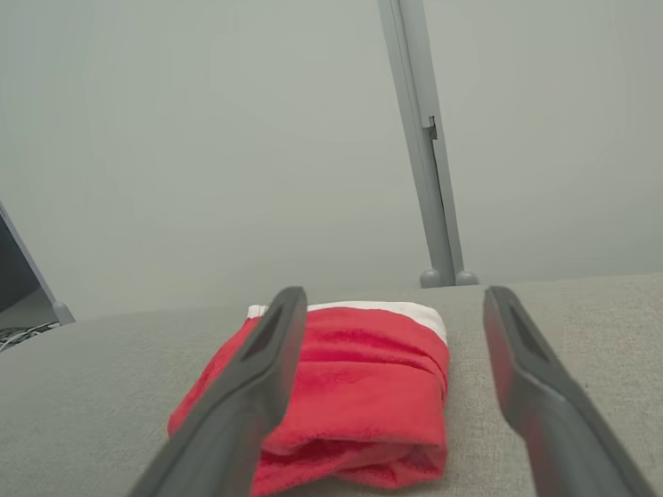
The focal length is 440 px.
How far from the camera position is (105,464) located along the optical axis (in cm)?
32.3

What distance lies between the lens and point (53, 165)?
3.243 ft

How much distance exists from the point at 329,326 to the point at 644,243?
56.8 cm

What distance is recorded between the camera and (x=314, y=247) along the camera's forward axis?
0.850 meters

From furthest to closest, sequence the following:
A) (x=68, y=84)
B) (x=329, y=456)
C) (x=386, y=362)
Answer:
1. (x=68, y=84)
2. (x=386, y=362)
3. (x=329, y=456)

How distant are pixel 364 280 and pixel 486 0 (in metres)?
0.497

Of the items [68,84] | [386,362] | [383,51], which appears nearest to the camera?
[386,362]

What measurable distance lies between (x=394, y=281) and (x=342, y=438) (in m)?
0.616

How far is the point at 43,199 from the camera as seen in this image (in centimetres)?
104.1

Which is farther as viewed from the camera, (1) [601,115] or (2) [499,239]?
(2) [499,239]

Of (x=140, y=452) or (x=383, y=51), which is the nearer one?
(x=140, y=452)

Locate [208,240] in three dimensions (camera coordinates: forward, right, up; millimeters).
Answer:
(931, -246, 16)

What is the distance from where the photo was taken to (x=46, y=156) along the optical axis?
3.229 ft

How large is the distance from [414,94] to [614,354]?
50.6 cm

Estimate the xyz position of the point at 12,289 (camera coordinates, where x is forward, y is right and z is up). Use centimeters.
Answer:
(208.2, -139.4, -18.1)

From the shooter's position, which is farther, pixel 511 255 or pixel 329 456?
pixel 511 255

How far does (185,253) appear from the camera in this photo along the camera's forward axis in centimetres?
96.7

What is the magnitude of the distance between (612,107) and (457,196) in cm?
25.0

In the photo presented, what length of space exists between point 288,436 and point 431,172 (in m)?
0.576

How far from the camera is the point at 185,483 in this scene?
0.064m

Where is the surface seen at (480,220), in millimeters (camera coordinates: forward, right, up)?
(695, 244, 46)

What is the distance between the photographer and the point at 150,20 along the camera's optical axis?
77.4 cm

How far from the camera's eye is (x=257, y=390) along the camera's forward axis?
8.1cm
